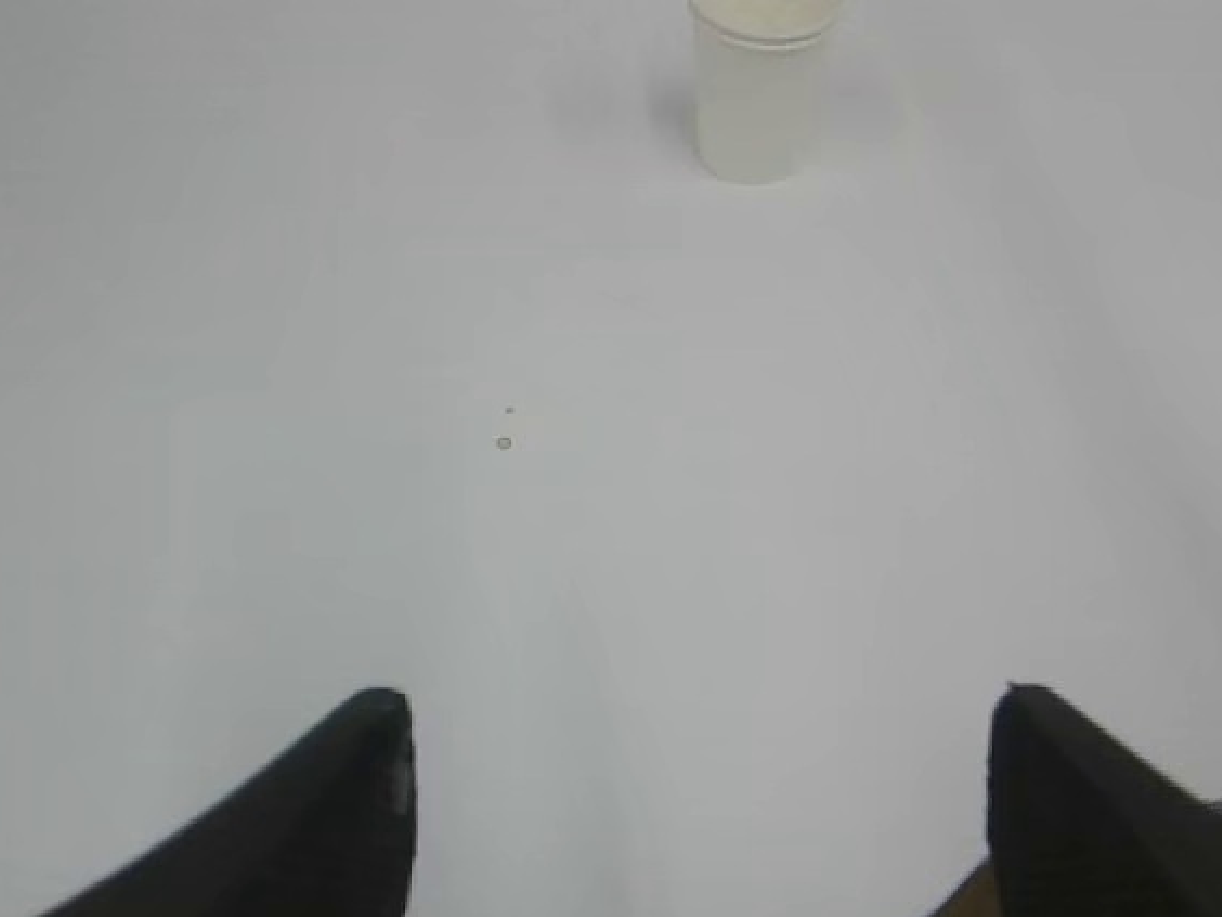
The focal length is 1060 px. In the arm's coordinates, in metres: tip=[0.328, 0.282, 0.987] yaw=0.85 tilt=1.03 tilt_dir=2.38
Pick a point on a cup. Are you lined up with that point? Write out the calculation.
Cup: at (757, 89)
Where the gripper would land if lowered straight down: below the image
Gap right in the image ≈ 0.041 m
Gap up in the image ≈ 0.400 m
Image right, in the arm's axes = (cos(yaw), sin(yaw)) = (cos(0.85), sin(0.85)) = (0.660, 0.751)
Image up, in the arm's axes = (-sin(yaw), cos(yaw)) = (-0.751, 0.660)
Move = gap right * image right + gap up * image up = 0.041 * (0.660, 0.751) + 0.400 * (-0.751, 0.660) = (-0.273, 0.295) m
Goal = tip + move = (0.328, 0.282) + (-0.273, 0.295) = (0.055, 0.577) m
Distance to move = sqrt((-0.273)^2 + 0.295^2) = 0.402 m
Lined up (within 0.02 m)? 0.402 >= 0.02, so no
